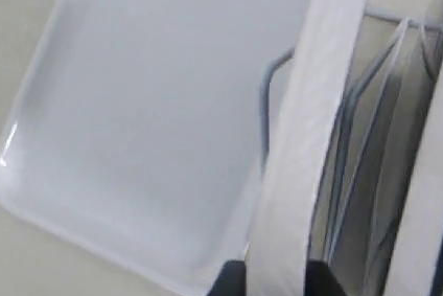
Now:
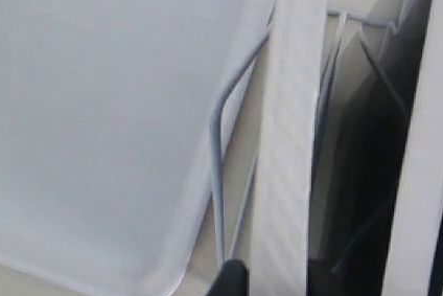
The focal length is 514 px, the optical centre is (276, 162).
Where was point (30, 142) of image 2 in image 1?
[107, 133]
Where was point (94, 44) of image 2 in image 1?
[170, 44]
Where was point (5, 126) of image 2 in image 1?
[86, 117]
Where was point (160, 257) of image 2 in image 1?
[218, 249]
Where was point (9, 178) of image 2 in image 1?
[86, 165]
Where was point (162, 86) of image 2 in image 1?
[230, 85]
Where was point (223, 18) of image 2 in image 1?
[292, 22]
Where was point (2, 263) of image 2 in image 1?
[73, 244]
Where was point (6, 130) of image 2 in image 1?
[86, 121]
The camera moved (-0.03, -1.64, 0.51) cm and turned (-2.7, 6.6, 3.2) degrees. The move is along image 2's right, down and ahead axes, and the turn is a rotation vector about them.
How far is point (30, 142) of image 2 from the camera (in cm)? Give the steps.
Match in image 1: (107, 133)
Lens distortion: small
With the camera's turn undone = (107, 133) rotated by (2.7, -6.6, -3.2) degrees = (36, 118)
Parallax in y = 118 - 142 = -24 px
Pixels from centre = 118 - 162 = -44 px
Depth = (focal length * move down - pixels from centre * move ahead) / parallax = (514 * (-1.64) - (-44) * 0.51) / (-24) = (-842.96 - (-22.44)) / (-24) = -820.52 / (-24) = 34.2 cm
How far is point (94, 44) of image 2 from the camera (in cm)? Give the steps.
Match in image 1: (170, 44)
Lens distortion: small
With the camera's turn undone = (170, 44) rotated by (2.7, -6.6, -3.2) degrees = (97, 22)
Parallax in y = 22 - 44 = -22 px
Pixels from centre = 22 - 162 = -140 px
Depth = (focal length * move down - pixels from centre * move ahead) / parallax = (514 * (-1.64) - (-140) * 0.51) / (-22) = (-842.96 - (-71.4)) / (-22) = -771.56 / (-22) = 35.1 cm
